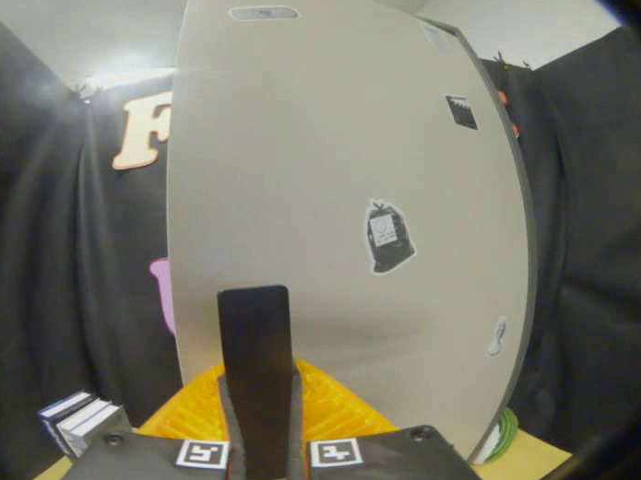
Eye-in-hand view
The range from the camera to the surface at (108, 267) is 30.4in.
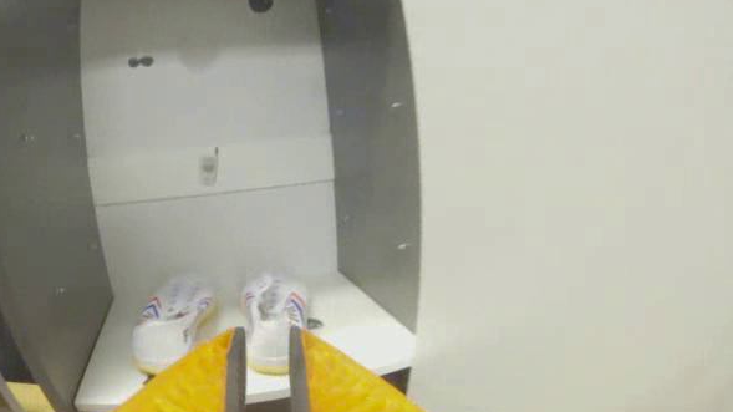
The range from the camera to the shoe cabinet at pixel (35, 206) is 10.1in.
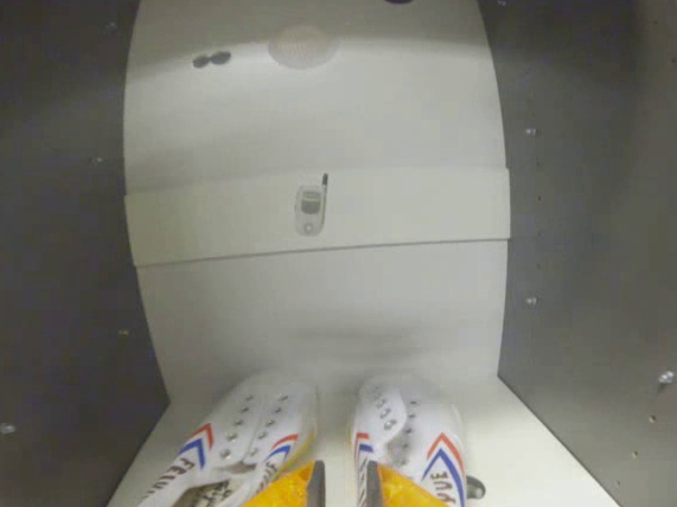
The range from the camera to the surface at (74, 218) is 9.1in.
